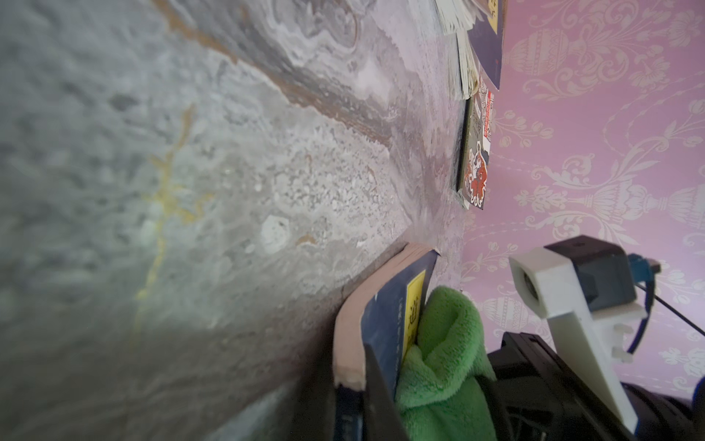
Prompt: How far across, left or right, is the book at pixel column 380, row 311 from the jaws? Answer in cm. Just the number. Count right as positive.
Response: 1.4

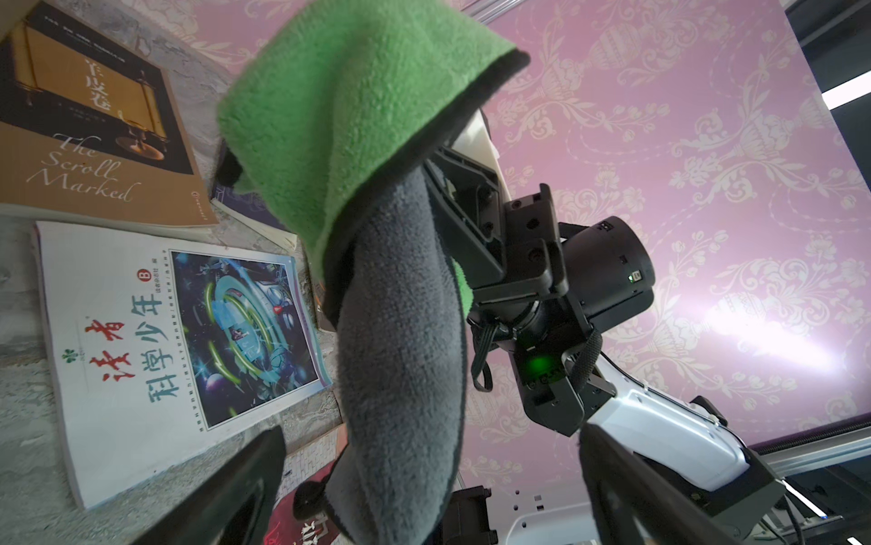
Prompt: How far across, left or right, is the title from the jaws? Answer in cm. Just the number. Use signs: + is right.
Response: -28.4

